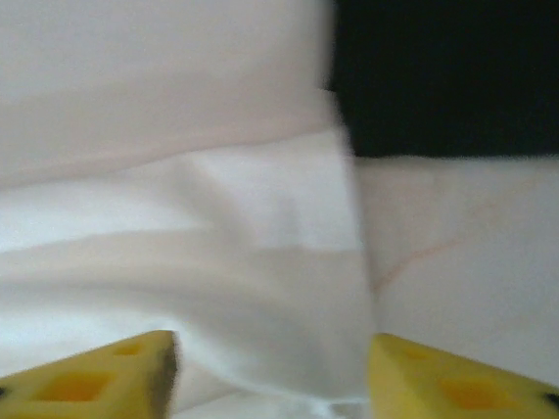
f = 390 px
What distance separates the surface at 554,306 from the camera? Roughly is fine.
0.14 metres
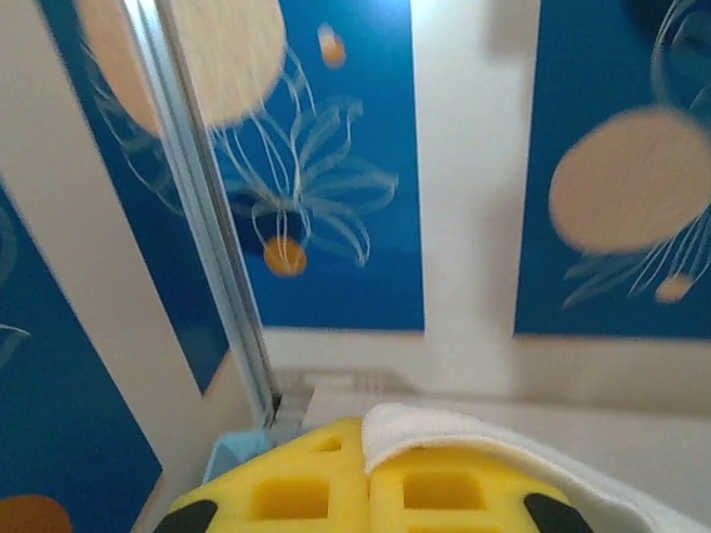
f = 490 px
What distance separates the surface at 369,110 from the camera? Roughly is fine.
0.54 metres
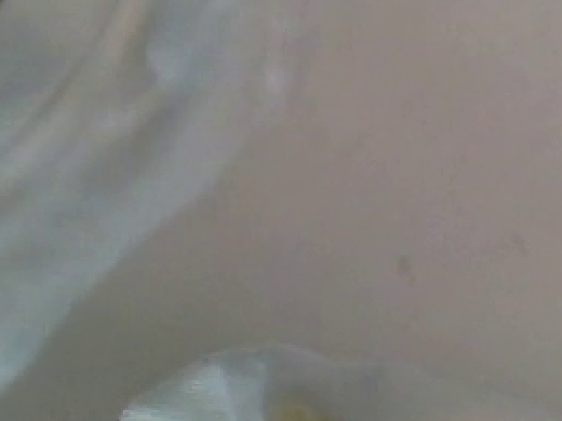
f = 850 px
What distance separates the surface at 465,111 from the camera? Roughly is fine.
0.23 metres
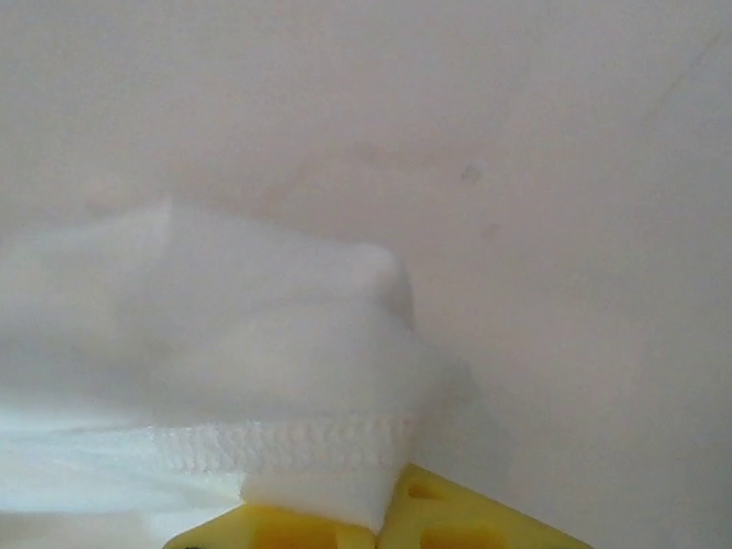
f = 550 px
What distance separates the surface at 92,322 from the camera? Roughly is fine.
0.23 metres
